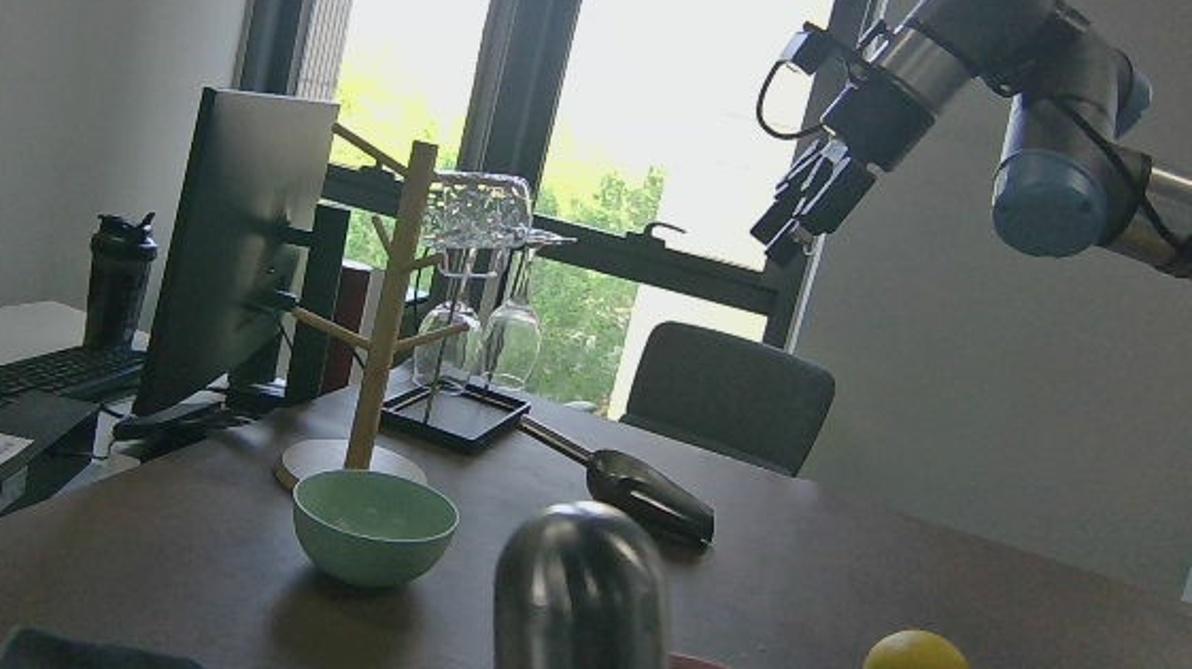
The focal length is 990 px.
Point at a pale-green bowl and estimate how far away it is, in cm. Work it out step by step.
Pixel: (368, 515)
Opposite edges: (296, 528), (453, 528)
Size in pixels = 453 − 296 = 157 px
True size ≈ 12.8 cm
Distance = focal length × true size / size in pixels = 990 × 12.8 / 157 = 80.7 cm
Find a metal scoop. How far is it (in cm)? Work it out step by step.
Pixel: (623, 483)
Opposite edges: (520, 428), (712, 528)
Size in pixels = √((712 − 520)² + (528 − 428)²) = 216 px
True size ≈ 23.3 cm
Distance = focal length × true size / size in pixels = 990 × 23.3 / 216 = 106.8 cm
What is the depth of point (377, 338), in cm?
93.9
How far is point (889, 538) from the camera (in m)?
1.158
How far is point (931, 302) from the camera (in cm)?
222.9
